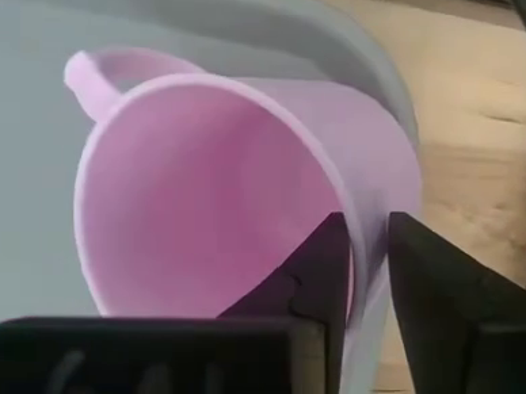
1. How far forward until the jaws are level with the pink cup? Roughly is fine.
5 cm
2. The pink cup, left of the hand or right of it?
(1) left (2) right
1
